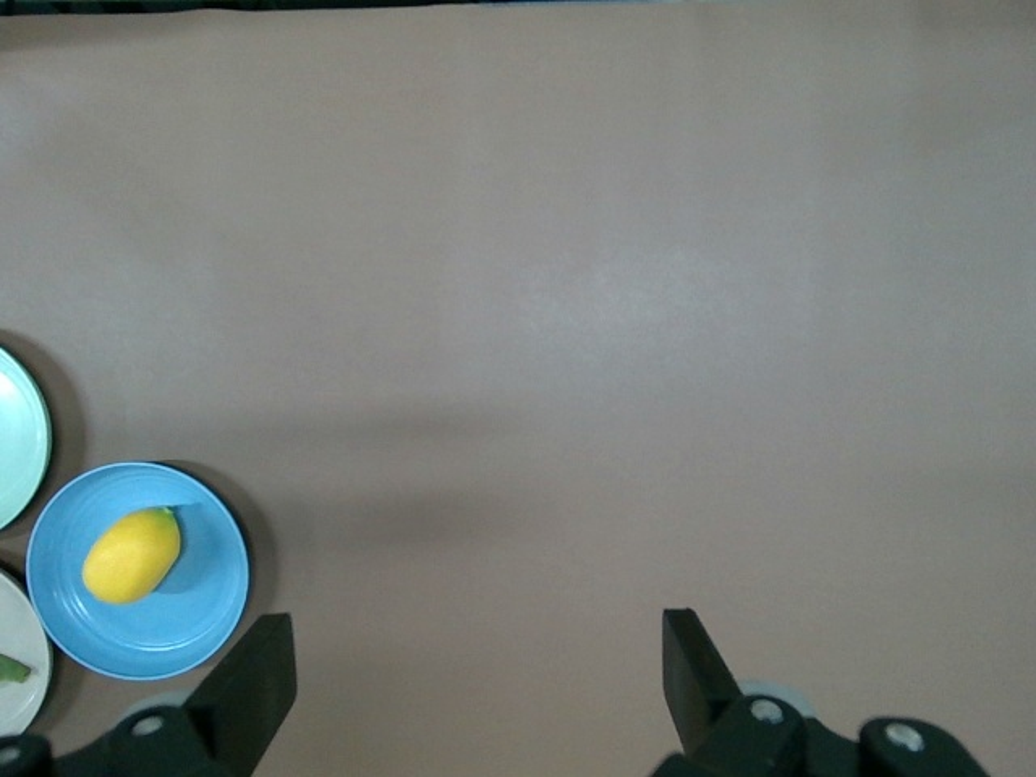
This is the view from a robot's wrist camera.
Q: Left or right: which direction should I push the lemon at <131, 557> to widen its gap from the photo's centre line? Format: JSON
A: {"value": "left"}
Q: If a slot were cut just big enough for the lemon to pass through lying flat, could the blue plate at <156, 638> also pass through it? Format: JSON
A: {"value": "no"}
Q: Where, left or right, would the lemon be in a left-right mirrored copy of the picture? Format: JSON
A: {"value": "right"}
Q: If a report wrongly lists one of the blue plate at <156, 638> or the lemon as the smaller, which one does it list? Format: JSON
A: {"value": "the blue plate"}
